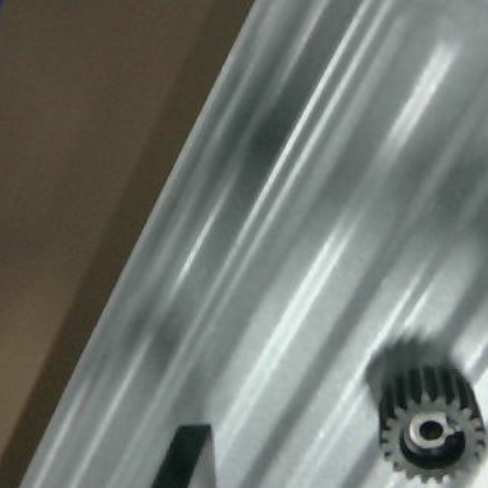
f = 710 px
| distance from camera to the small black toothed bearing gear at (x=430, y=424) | 149 mm |
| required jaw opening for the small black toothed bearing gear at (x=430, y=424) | 21 mm |
